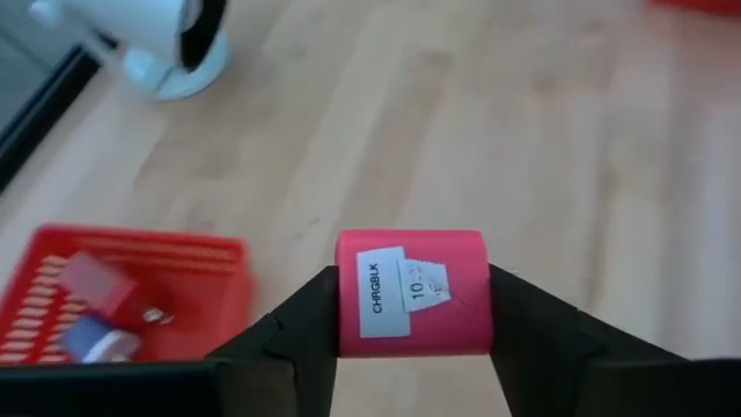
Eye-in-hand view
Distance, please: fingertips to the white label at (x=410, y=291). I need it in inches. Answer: 0.7
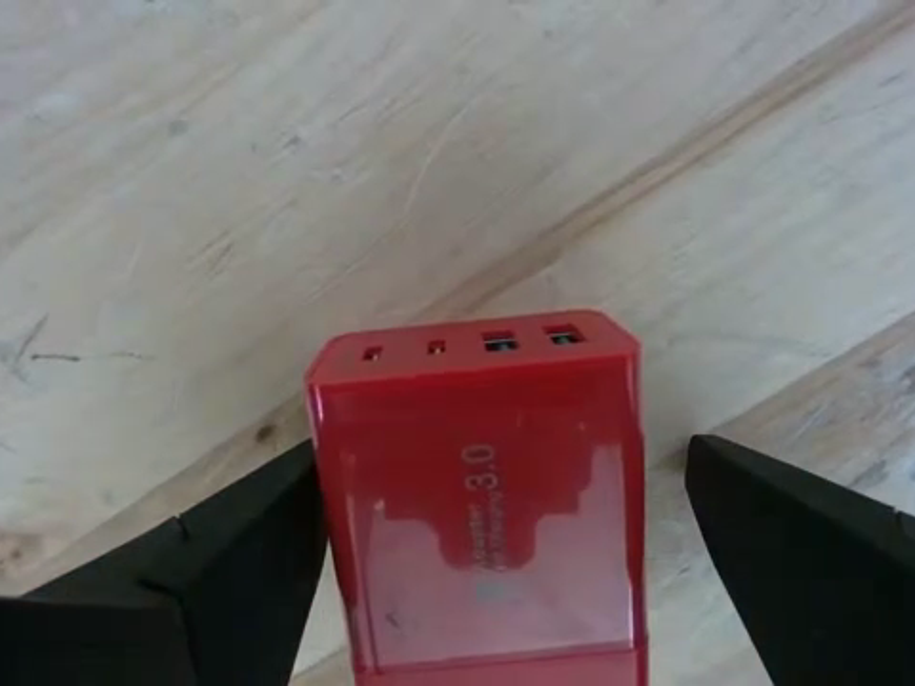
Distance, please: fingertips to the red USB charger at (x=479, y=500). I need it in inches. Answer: 0.9
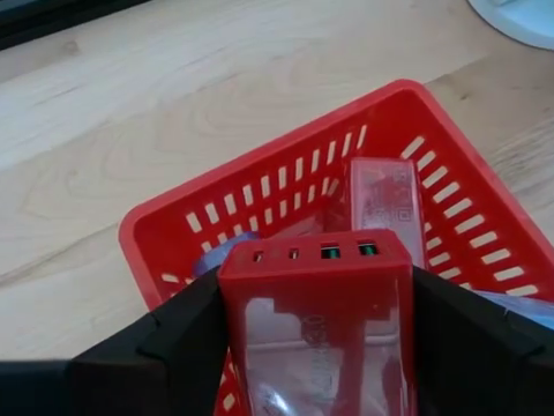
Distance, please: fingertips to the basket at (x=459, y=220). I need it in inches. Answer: 2.5
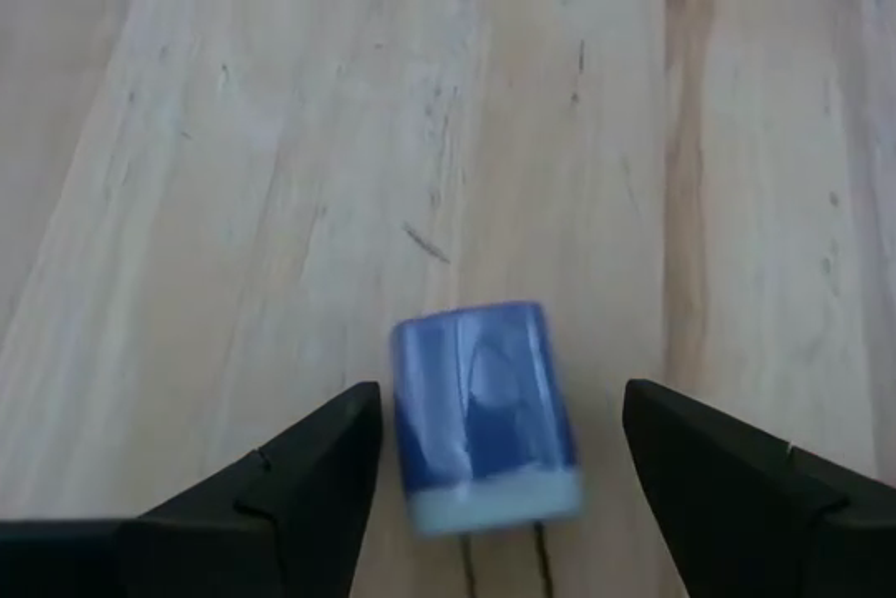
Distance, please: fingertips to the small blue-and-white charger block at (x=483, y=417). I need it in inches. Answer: 1.0
